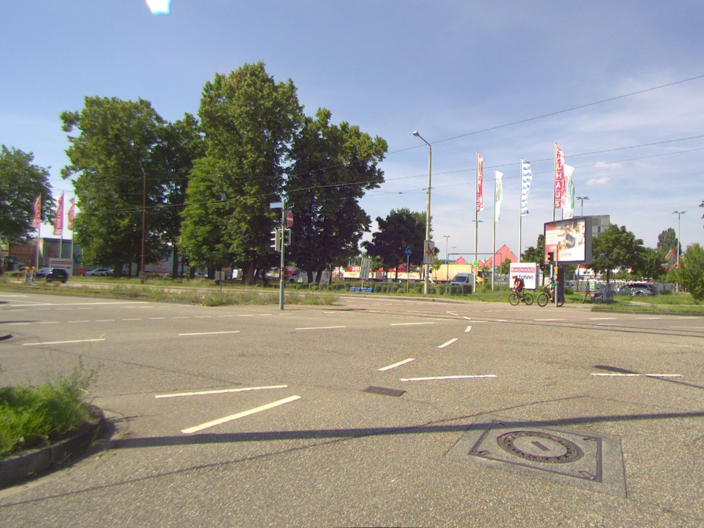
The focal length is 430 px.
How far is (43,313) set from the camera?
1487 centimetres

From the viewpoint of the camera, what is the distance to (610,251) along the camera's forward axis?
4123 centimetres

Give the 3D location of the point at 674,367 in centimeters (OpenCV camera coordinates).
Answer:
(527, 162, 670)

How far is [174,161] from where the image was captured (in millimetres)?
58935

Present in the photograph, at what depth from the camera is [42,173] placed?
7843 cm

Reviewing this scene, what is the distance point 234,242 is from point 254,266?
602 cm

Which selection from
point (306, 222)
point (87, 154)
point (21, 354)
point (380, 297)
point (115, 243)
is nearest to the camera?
point (21, 354)

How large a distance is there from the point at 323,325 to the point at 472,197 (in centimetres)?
2864

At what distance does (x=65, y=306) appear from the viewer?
56.0 ft

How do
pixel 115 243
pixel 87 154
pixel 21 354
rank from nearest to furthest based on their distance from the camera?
pixel 21 354
pixel 87 154
pixel 115 243

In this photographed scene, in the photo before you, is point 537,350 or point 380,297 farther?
point 380,297

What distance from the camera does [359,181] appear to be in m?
47.2

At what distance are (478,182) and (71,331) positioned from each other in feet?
105

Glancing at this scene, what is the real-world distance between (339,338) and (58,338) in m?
6.11

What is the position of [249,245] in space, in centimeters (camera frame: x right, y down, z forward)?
(-987, -171, 4290)

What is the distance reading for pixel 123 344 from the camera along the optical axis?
8.81m

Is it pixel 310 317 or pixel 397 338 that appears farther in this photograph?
pixel 310 317

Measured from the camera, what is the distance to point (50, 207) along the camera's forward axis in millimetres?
78612

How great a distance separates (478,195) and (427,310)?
74.2 feet

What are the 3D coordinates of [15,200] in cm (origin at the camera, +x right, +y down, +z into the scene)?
(-5401, -978, 7407)

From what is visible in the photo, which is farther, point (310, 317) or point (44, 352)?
point (310, 317)

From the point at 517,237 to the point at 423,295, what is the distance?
15.3 meters

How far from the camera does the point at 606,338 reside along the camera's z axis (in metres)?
9.95
